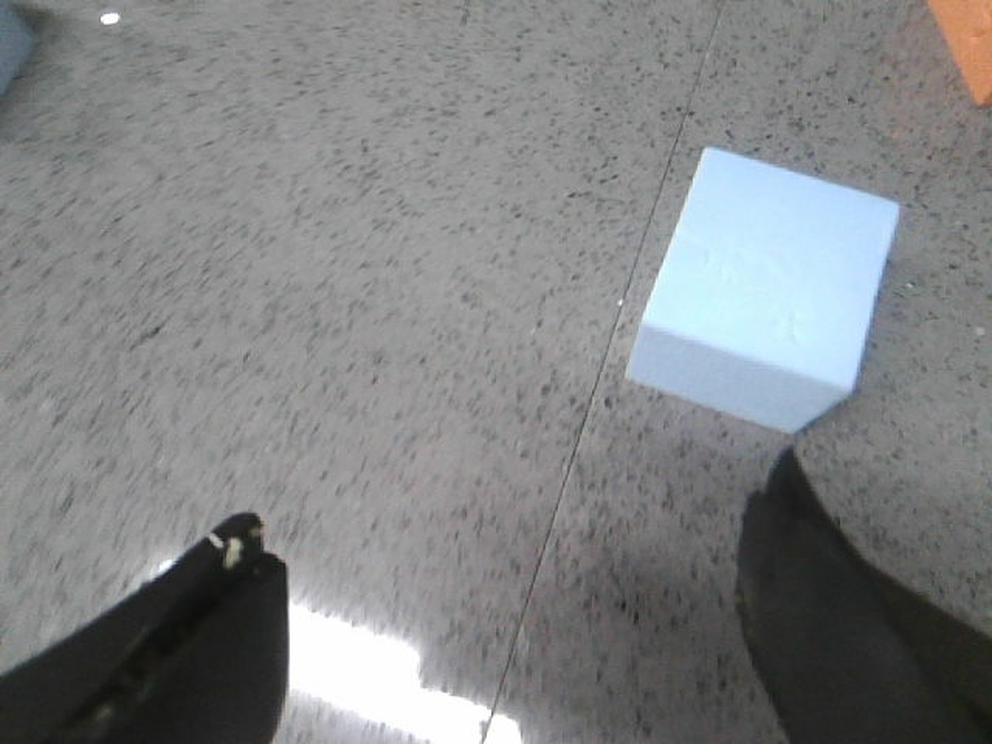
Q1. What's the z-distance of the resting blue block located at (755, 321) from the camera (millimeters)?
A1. Looks like 216 millimeters.

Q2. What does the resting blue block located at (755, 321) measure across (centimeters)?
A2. Something like 5.8 centimeters.

